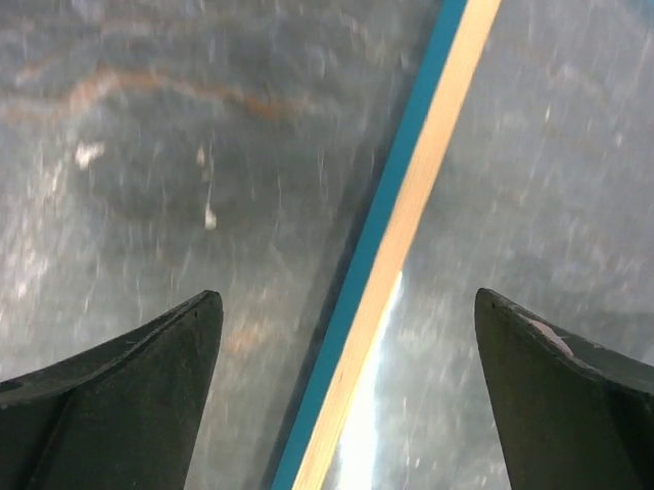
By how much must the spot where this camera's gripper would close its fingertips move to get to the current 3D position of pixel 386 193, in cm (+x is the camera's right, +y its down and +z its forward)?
(2.0, -4.2, 5.0)

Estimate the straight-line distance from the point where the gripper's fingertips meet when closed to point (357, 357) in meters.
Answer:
0.070

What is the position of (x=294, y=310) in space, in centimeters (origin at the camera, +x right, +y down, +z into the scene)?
(-1.4, 3.0, 20.2)

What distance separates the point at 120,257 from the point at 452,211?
15.1 centimetres

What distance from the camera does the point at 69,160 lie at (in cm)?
15.9

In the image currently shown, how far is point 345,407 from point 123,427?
0.142 metres

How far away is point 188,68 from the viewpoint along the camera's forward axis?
0.539ft

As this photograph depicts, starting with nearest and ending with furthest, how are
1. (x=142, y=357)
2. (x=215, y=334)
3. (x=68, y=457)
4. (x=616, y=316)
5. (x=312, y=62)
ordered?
(x=68, y=457)
(x=142, y=357)
(x=215, y=334)
(x=312, y=62)
(x=616, y=316)

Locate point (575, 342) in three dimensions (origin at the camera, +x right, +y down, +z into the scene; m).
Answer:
(0.056, 0.022, 0.095)

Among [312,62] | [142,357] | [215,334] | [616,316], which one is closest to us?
[142,357]

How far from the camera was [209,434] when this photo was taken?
0.203 m

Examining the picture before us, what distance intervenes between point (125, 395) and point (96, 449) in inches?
0.45

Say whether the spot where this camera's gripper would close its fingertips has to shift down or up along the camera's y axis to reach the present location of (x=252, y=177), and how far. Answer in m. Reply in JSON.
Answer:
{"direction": "up", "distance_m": 0.047}

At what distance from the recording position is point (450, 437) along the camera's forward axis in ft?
0.844

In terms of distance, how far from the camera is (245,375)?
0.662ft

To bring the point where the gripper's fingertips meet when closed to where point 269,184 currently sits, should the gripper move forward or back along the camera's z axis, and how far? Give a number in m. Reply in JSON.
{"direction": "forward", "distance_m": 0.036}

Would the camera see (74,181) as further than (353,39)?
No

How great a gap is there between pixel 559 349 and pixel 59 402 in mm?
92

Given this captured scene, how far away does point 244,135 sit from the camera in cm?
17.6

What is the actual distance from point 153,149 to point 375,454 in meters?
0.190

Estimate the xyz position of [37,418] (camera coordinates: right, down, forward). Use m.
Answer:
(-0.041, 0.025, 0.064)

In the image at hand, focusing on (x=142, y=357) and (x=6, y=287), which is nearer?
(x=142, y=357)

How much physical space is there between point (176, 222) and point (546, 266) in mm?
203

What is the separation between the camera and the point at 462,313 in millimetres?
238

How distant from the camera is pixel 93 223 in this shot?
6.53 inches

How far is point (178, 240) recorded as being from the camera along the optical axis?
0.178 m

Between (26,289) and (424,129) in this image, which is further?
(424,129)
